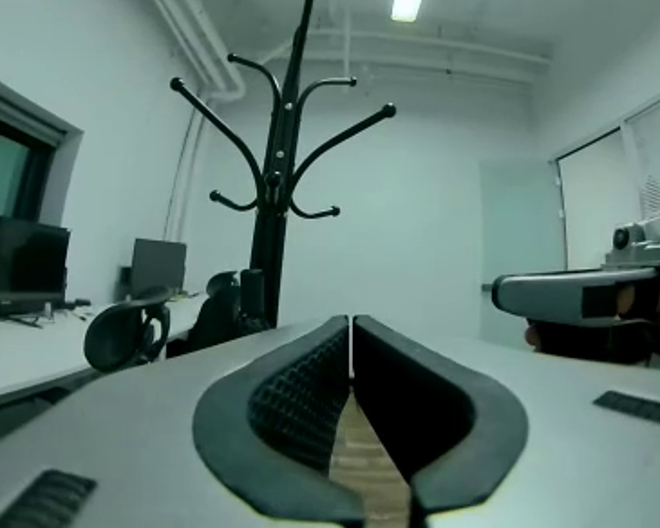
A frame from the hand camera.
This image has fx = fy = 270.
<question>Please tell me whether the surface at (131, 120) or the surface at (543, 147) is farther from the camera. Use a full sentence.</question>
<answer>Seen from the camera, of the surface at (131, 120) and the surface at (543, 147) the further one is the surface at (543, 147).</answer>
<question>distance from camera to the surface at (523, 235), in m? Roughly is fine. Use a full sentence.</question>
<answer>The surface at (523, 235) is at a depth of 2.5 m.</answer>
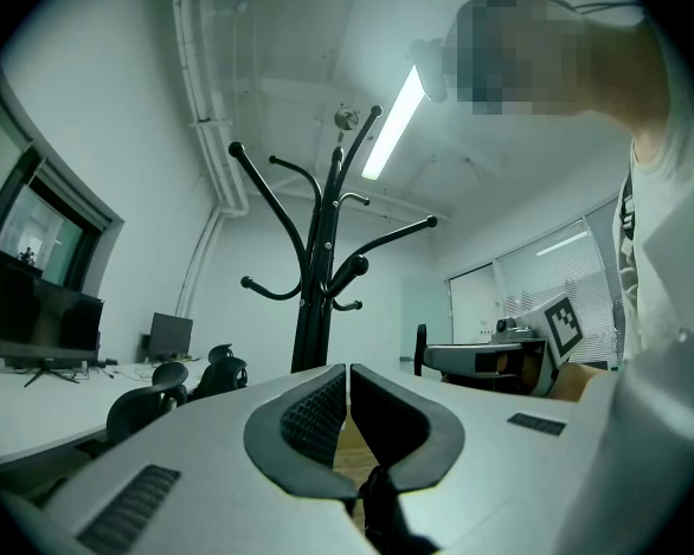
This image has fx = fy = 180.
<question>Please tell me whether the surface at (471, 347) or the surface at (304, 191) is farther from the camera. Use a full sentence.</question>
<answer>Seen from the camera, of the surface at (471, 347) and the surface at (304, 191) the further one is the surface at (304, 191).</answer>
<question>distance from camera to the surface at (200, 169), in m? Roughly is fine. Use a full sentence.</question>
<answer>The surface at (200, 169) is at a depth of 1.5 m.</answer>
